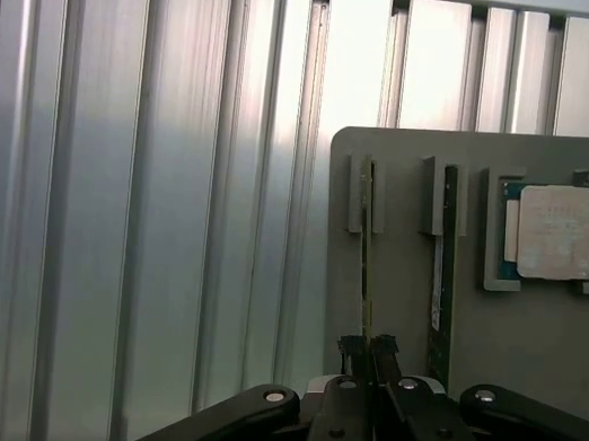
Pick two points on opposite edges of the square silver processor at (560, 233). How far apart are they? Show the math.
Actual size ≈ 4.3 cm
Endpoints: (560, 186), (560, 280)
Size in pixels = 280 − 186 = 94 px
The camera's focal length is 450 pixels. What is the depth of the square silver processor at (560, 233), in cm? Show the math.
Distance = focal length × actual size ÷ size in pixels = 450 × 4.3 ÷ 94 = 20.6 cm
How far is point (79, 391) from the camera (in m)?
0.220
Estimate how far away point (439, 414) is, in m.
0.091
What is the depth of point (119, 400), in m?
0.221
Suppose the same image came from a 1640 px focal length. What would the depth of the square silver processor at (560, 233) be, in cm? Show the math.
Distance = focal length × actual size ÷ size in pixels = 1640 × 4.3 ÷ 94 = 75.0 cm
